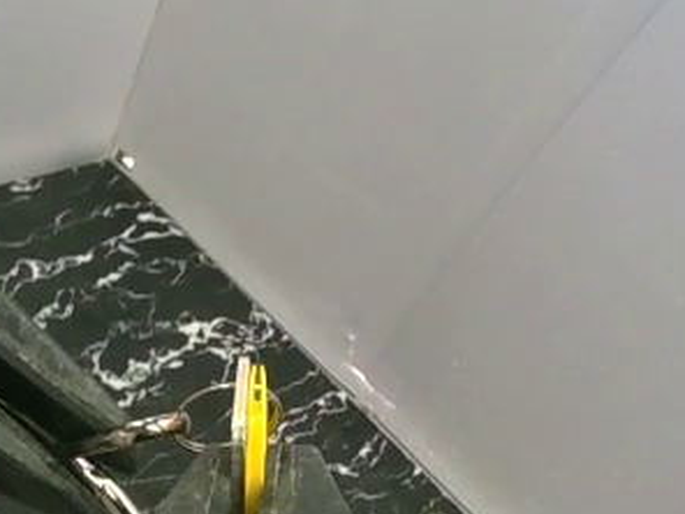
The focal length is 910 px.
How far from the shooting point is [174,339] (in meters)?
0.853

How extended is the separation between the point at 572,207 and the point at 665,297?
4.14 inches

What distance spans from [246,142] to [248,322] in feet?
0.603

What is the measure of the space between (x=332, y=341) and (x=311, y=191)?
154mm

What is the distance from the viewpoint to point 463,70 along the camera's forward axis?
80.0cm

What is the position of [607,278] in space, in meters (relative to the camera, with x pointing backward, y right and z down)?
(-0.771, 0.221, 0.020)

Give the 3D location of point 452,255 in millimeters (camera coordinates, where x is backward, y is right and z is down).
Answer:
(-846, 100, 0)

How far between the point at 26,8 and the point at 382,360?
0.465m

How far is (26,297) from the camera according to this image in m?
0.807

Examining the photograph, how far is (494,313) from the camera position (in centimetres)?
83.5

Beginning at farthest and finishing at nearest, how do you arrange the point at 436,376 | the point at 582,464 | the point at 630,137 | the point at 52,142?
the point at 52,142
the point at 436,376
the point at 582,464
the point at 630,137

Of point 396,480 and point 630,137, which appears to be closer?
point 630,137

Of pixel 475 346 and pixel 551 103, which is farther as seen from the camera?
pixel 475 346

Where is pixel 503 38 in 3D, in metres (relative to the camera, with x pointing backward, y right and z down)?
(-0.775, 0.131, -0.177)

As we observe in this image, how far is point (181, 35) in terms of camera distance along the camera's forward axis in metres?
0.955

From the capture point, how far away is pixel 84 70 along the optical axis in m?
0.938

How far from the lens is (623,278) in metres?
0.764

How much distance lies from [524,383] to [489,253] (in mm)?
123

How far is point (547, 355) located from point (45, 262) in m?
0.470

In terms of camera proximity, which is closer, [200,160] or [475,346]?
[475,346]

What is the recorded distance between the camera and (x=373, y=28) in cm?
83.6

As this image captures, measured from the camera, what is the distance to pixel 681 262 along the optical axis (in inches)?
28.97

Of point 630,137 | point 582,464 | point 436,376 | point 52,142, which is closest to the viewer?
point 630,137
